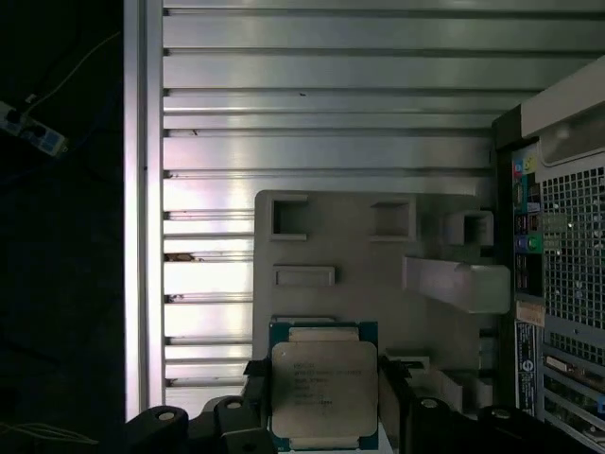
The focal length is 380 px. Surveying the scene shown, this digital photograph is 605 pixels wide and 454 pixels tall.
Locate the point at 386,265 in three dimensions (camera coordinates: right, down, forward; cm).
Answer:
(8.0, 3.2, 35.6)

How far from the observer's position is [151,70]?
0.357 meters

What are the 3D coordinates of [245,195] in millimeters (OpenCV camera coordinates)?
(-55, -35, 359)

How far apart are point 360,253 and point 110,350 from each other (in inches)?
42.42

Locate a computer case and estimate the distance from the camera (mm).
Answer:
[567, 236], 283 mm

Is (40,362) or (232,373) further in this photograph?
(40,362)

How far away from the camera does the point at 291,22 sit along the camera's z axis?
1.195ft

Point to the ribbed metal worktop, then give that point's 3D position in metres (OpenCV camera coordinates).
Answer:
(321, 85), at (0.019, -0.143, 0.364)

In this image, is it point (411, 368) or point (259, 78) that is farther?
point (259, 78)

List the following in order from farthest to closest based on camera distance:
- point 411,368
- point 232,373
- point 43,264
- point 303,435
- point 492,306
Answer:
1. point 43,264
2. point 232,373
3. point 411,368
4. point 492,306
5. point 303,435

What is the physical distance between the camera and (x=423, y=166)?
1.201 ft

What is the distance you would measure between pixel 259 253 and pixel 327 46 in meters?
0.212

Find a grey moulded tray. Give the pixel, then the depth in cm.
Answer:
(360,255), 35.5 cm

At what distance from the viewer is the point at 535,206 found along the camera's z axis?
318 millimetres

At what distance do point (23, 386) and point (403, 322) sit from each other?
1.300 metres

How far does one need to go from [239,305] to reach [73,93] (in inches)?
45.44

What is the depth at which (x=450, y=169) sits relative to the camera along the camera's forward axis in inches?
14.50

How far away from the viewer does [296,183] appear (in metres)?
0.361

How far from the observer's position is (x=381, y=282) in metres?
0.355

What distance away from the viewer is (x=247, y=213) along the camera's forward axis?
1.178 ft
